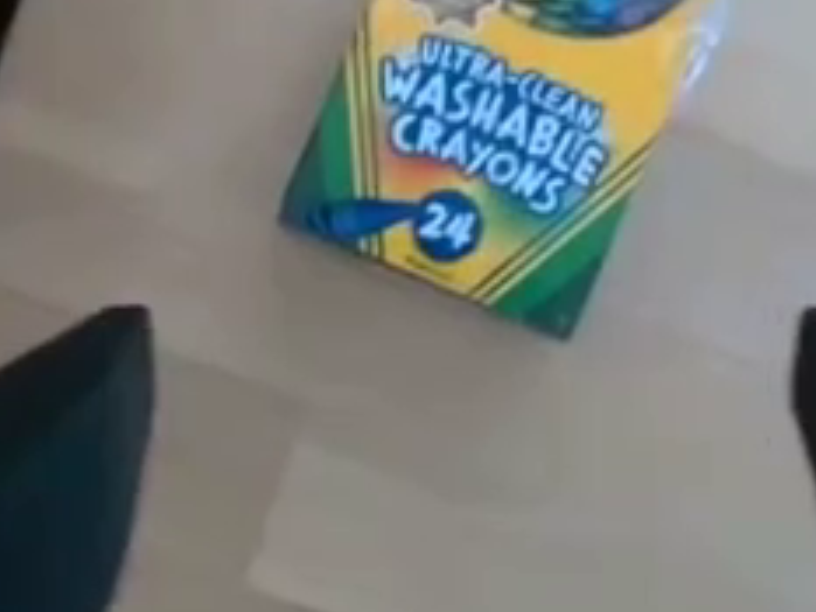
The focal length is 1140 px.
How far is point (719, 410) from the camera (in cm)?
28.1
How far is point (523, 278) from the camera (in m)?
0.255
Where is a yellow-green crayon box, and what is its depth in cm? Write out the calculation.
Pixel: (530, 47)
Edge pixels: (370, 5), (659, 130)
Apparent size = sqrt((659 - 370)^2 + (130 - 5)^2) = 315 px
Actual size ≈ 7.2 cm
Distance = focal length * actual size / apparent size = 1140 * 7.2 / 315 = 26.1 cm
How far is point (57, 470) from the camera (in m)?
0.081
